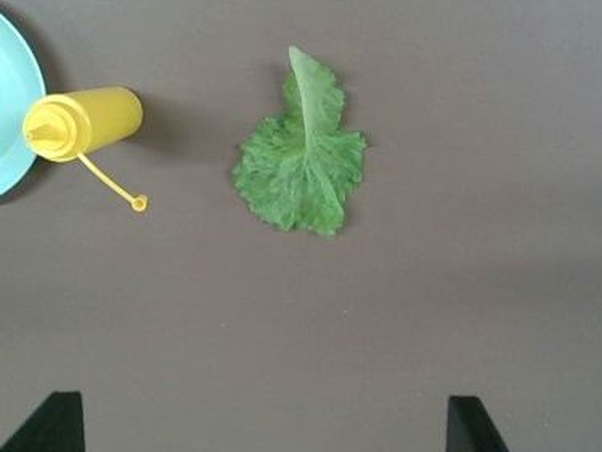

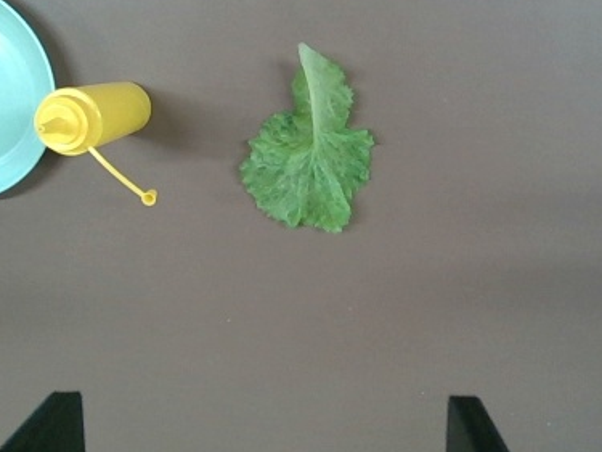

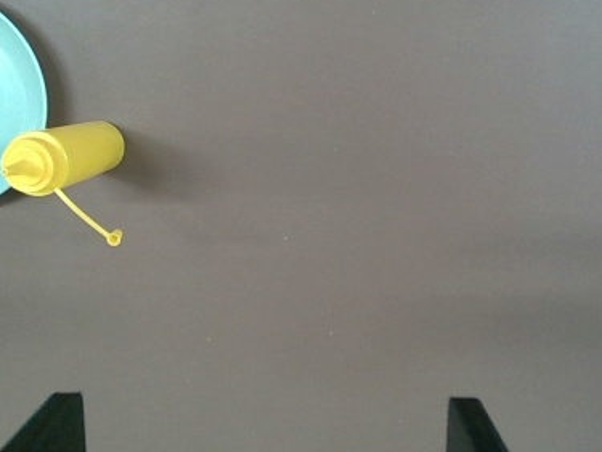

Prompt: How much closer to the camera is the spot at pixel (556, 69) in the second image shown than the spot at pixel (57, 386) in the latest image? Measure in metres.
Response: 0.092 meters

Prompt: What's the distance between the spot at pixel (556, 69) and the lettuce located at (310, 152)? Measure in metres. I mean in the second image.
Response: 0.235 meters

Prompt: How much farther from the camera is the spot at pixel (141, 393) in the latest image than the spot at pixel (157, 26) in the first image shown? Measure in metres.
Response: 0.092 meters

